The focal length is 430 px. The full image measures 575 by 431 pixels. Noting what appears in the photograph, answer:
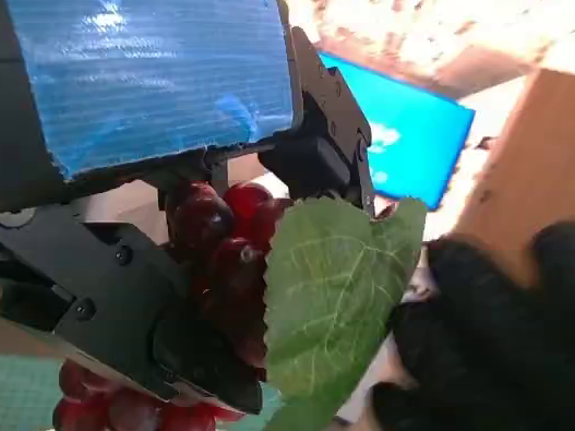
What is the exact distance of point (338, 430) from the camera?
151.7 cm

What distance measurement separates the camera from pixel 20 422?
366 mm

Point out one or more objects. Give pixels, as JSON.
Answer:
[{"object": "grapes", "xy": [206, 249]}]

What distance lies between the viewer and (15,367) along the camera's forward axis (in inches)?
16.61

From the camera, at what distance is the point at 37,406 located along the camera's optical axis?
1.270 ft

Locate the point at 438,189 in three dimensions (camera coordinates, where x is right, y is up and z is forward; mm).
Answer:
(459, 80, 1291)

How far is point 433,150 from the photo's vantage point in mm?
1268

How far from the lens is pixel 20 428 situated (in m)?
0.361

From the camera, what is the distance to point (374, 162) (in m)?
1.286

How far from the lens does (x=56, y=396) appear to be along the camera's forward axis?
1.329 ft

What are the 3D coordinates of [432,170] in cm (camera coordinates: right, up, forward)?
(43.8, 13.5, 128.1)
